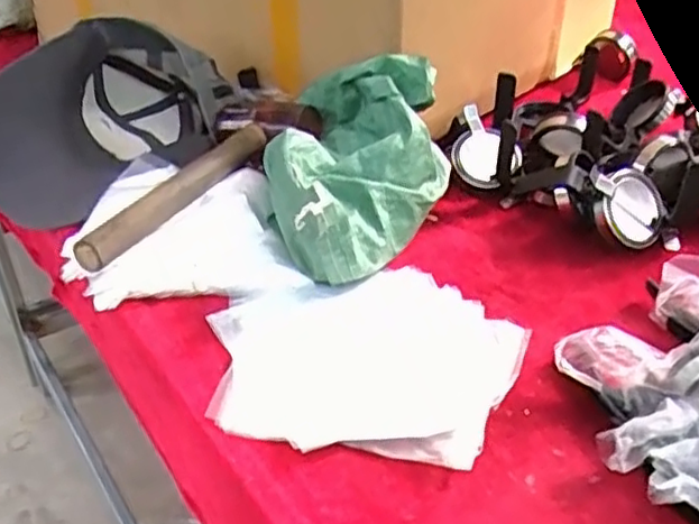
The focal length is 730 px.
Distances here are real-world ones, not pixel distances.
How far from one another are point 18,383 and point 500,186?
130.6 centimetres

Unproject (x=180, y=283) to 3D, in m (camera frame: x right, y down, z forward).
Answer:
(-0.137, 0.017, 0.593)

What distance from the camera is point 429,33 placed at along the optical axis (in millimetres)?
746

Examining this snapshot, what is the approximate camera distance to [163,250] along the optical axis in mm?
604

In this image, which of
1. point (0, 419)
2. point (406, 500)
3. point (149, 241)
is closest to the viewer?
point (406, 500)

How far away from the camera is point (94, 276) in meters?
0.59

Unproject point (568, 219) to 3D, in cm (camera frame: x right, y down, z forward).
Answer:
(20.5, -4.0, 68.8)

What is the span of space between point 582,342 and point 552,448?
2.90 inches

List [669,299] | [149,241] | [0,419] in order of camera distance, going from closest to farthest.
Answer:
[669,299], [149,241], [0,419]

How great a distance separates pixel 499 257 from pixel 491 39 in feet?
1.02

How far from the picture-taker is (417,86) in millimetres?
674

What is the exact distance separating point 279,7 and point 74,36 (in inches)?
8.55

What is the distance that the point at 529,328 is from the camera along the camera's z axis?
0.57 m

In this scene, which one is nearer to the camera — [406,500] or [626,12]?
[406,500]

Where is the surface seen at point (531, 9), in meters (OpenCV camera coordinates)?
(0.218, -0.303, 0.880)

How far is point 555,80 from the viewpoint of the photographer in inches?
40.55

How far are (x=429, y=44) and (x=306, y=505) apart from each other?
1.631 ft

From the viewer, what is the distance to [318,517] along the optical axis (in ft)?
1.39

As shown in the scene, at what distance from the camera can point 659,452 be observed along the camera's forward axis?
429 mm

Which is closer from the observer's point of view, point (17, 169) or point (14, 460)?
point (17, 169)

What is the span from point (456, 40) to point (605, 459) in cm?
49.8

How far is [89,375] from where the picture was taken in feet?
5.38

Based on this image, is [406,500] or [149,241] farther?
[149,241]
